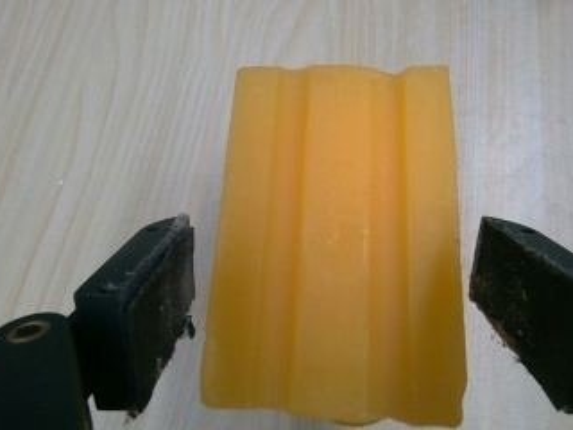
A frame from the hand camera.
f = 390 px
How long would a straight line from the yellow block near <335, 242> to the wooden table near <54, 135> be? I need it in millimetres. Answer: My estimate is 211 mm.
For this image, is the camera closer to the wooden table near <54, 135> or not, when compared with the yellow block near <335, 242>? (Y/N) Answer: N.
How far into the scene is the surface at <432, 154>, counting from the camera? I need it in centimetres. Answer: It's 11.5 cm away.
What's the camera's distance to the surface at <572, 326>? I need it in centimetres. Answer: Around 6.6 cm.
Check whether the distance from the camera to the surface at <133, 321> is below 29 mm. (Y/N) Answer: N.
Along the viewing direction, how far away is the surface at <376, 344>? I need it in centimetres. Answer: That's 10.1 cm.
